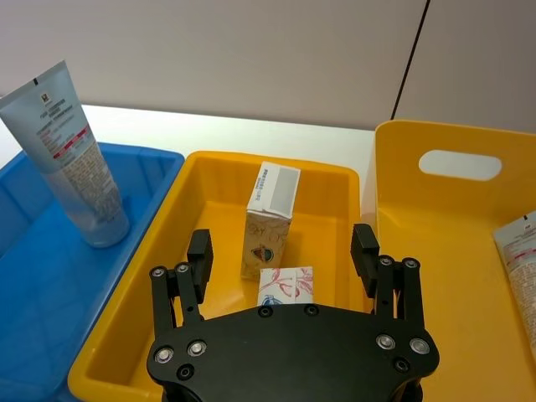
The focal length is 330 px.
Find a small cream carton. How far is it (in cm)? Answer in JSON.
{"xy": [270, 205], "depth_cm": 24.5}
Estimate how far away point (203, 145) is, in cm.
46.2
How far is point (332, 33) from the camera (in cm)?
39.7
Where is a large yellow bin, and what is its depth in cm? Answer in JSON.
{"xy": [209, 194], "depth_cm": 37.5}
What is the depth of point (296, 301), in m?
0.192
